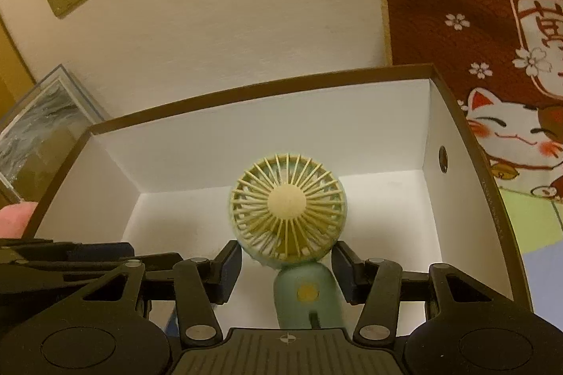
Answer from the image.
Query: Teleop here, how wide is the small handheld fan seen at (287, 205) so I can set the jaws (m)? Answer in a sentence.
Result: A grasp on the small handheld fan seen at (287, 205) requires a jaw opening of about 0.055 meters.
